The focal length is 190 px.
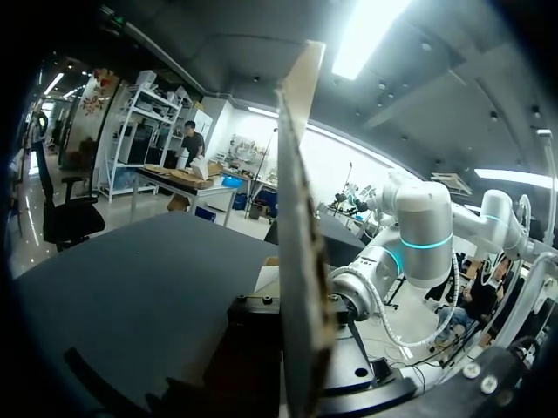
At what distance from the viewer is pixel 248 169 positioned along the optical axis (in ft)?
15.421

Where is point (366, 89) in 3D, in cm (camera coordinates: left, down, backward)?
(-150.0, -238.1, -260.7)

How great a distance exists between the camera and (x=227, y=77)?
11.379 feet

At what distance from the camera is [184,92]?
246.7 cm

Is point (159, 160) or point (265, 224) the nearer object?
point (159, 160)

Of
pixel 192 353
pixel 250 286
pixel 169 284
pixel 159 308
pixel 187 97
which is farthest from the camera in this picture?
pixel 187 97

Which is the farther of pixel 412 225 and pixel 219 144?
pixel 219 144

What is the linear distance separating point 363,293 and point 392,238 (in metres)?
0.148

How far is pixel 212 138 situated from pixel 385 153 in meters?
4.594

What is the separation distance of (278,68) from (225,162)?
9.040ft

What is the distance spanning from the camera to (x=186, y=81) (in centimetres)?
289.8

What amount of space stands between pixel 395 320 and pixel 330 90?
167.84 inches

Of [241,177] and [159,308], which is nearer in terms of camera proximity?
[159,308]

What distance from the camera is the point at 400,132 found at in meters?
3.646

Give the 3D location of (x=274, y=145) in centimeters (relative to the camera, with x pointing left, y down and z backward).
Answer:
(33.7, -185.3, -462.8)

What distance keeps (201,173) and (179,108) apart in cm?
231.4

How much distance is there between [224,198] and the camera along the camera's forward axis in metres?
3.717

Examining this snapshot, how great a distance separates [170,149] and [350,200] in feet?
11.353

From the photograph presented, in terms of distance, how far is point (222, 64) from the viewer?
2.906 m

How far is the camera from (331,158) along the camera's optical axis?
4.727m

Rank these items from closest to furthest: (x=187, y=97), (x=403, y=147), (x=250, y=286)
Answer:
(x=250, y=286), (x=187, y=97), (x=403, y=147)

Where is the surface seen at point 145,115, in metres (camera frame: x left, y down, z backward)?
(2.166, -1.533, -1.848)

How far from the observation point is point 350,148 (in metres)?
4.714
